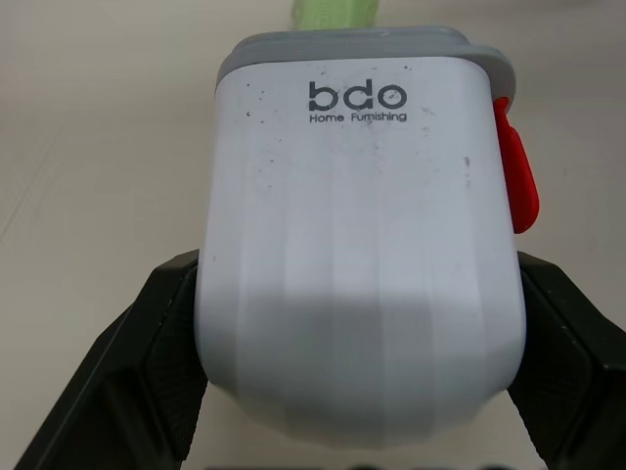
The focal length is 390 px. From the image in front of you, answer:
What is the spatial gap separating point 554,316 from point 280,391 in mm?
47

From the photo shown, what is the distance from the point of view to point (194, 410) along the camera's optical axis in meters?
0.08

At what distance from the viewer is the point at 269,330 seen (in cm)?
6.3

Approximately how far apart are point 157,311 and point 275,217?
0.084ft

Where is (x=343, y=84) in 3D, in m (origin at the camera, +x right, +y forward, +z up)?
(0.006, 0.078, 0.031)

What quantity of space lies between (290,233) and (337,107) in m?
0.03

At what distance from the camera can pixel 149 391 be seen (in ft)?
0.20

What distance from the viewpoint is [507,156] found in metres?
0.09

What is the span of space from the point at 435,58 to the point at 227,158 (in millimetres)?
47

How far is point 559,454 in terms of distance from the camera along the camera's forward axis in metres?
0.07

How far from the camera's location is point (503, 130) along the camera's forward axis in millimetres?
86

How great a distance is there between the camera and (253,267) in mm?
65

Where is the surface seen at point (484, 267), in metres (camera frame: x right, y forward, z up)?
(0.029, 0.065, -0.006)

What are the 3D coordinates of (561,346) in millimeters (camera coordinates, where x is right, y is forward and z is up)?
(40, 62, -18)

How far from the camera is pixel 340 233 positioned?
0.07 m

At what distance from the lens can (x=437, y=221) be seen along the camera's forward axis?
0.219 feet

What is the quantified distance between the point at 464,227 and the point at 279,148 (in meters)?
0.04
